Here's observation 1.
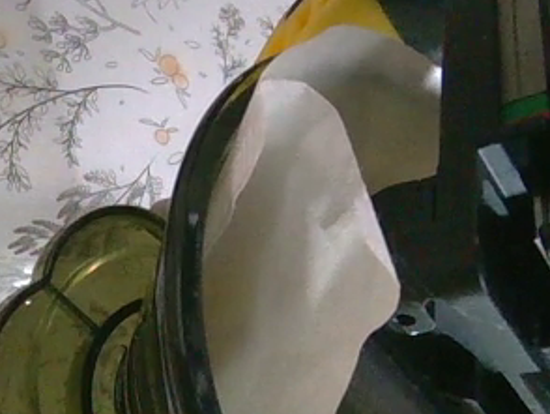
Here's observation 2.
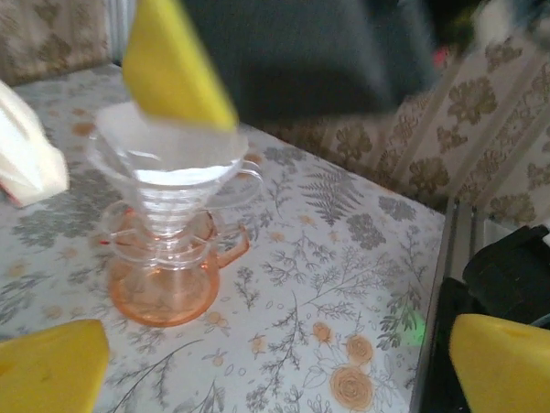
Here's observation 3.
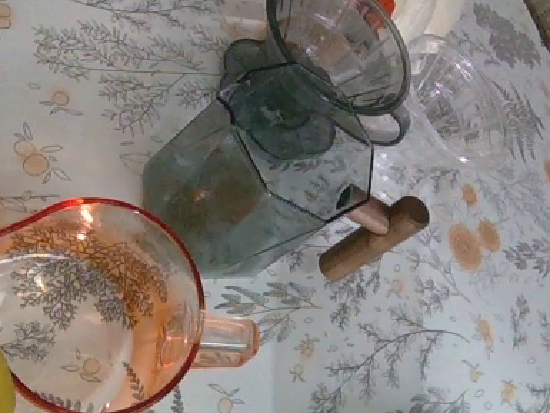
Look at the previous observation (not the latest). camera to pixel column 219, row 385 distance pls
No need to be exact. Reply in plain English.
Pixel column 219, row 385 appears at a camera distance of 294 mm.
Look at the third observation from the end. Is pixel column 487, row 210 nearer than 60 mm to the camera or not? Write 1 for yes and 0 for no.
0
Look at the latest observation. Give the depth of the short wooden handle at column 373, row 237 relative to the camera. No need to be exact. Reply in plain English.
The z-distance from the camera to the short wooden handle at column 373, row 237 is 304 mm.
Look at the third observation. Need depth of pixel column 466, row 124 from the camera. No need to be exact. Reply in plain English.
Pixel column 466, row 124 sits 410 mm from the camera.
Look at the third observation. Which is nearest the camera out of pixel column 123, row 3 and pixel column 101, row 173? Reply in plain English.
Of the two, pixel column 123, row 3 and pixel column 101, row 173, the one nearest the camera is pixel column 101, row 173.
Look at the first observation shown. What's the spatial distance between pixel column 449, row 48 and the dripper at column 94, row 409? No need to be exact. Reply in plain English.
Measured point to point, pixel column 449, row 48 and the dripper at column 94, row 409 are 101 mm apart.
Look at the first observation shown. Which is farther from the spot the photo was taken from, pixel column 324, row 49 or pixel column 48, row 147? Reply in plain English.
Comparing how far pixel column 324, row 49 and pixel column 48, row 147 are from the camera, the farther is pixel column 48, row 147.
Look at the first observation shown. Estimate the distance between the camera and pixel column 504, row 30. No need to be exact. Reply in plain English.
The distance between the lens and pixel column 504, row 30 is 123 mm.
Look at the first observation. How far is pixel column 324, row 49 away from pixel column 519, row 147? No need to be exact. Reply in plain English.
The distance from pixel column 324, row 49 to pixel column 519, row 147 is 35 mm.
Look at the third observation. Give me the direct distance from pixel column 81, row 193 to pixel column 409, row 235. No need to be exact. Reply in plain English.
Taking depth into account, pixel column 81, row 193 and pixel column 409, row 235 are 172 mm apart.
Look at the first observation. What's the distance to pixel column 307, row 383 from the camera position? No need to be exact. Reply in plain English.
Judging by eye, pixel column 307, row 383 is 95 mm from the camera.
